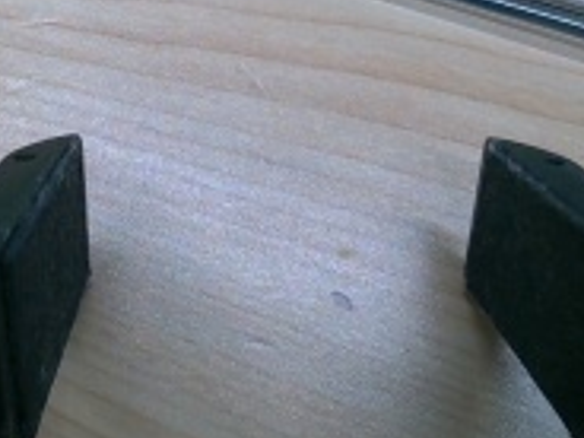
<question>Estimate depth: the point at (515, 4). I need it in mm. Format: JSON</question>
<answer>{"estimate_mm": 130}</answer>
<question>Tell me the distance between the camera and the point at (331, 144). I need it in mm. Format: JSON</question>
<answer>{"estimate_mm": 116}</answer>
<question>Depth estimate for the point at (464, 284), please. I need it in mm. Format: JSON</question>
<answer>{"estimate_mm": 109}</answer>
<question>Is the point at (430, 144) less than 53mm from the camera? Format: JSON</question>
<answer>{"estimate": false}</answer>
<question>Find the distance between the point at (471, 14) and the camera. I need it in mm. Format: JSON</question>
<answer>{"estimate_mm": 130}</answer>
